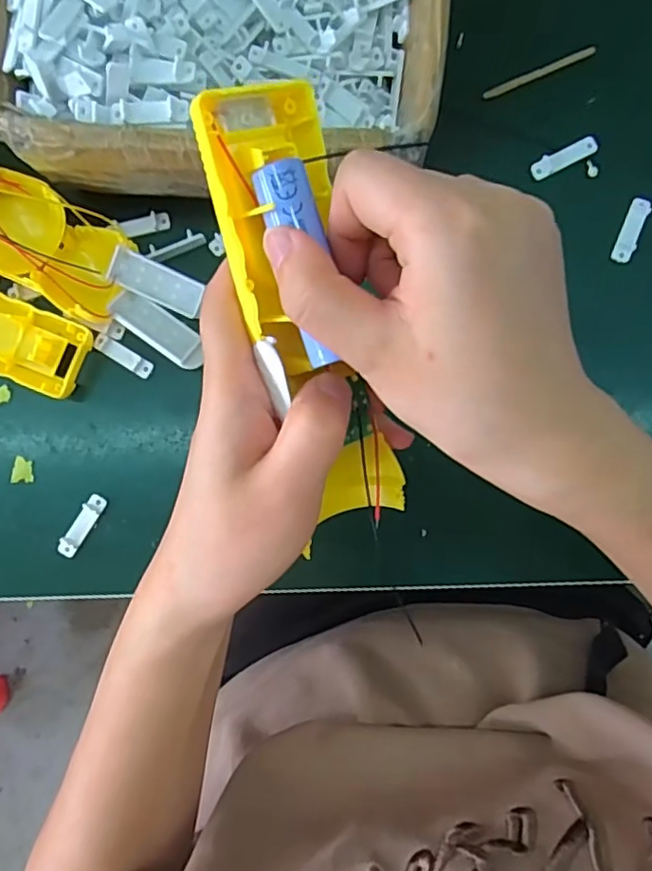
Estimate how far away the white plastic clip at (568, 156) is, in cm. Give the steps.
Endpoints: (529, 172), (597, 167)
Physical size ≈ 3.8 cm
Size in the image = sqrt((597 - 529)^2 + (172 - 167)^2) = 68 px
Focal length ≈ 600 px
Depth = focal length * physical size / size in the image = 600 * 3.8 / 68 = 33.5 cm
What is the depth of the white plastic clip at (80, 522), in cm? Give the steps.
Endpoints: (101, 496), (61, 555)
Physical size ≈ 4.0 cm
Size in the image = sqrt((101 - 61)^2 + (555 - 496)^2) = 71 px
Depth = focal length * physical size / size in the image = 600 * 4.0 / 71 = 33.8 cm
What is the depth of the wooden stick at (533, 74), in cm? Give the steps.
Endpoints: (482, 98), (596, 49)
Physical size ≈ 7.1 cm
Size in the image = sqrt((596 - 482)^2 + (98 - 49)^2) = 124 px
Depth = focal length * physical size / size in the image = 600 * 7.1 / 124 = 34.4 cm
